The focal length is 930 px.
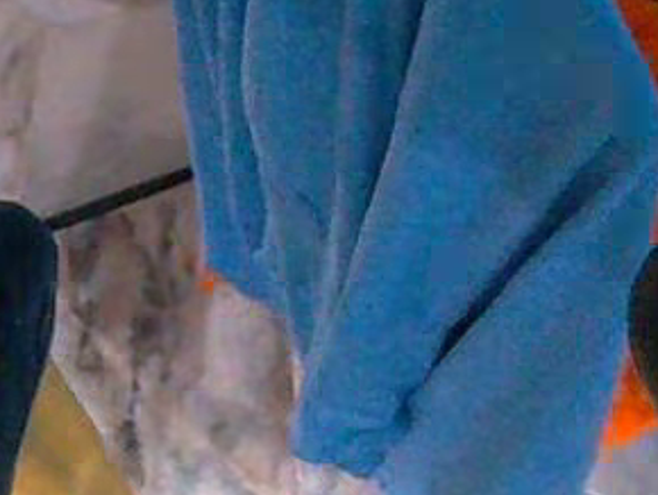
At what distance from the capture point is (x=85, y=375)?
88.0cm

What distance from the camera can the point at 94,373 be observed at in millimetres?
882

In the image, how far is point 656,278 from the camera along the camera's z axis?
0.100m

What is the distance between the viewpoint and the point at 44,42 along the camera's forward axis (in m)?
1.112

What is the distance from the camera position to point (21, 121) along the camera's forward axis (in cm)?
104.9

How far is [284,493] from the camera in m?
0.832

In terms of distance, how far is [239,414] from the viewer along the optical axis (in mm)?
866

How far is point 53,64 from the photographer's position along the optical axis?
109.2 cm

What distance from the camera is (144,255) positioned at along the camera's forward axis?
953mm
